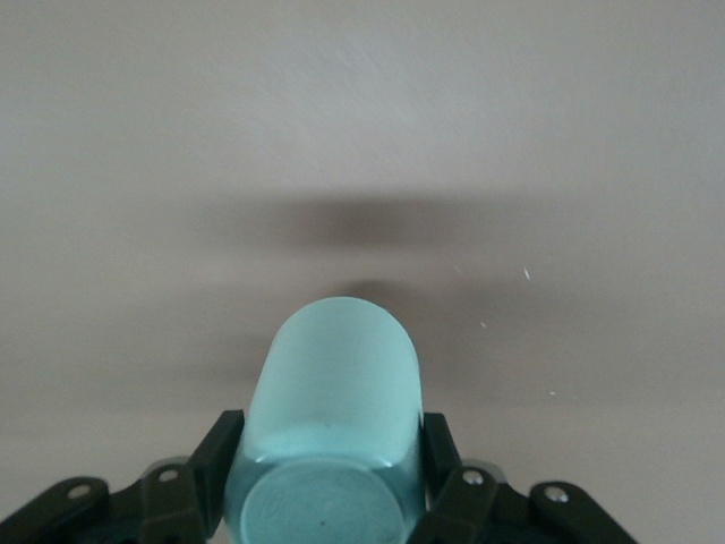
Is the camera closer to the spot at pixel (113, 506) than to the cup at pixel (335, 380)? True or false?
true
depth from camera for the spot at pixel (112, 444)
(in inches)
11.2
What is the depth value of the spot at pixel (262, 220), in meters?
0.247
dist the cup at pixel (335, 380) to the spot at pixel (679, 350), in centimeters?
23.6
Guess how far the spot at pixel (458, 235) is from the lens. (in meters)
0.248
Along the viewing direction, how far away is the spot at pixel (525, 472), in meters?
0.286
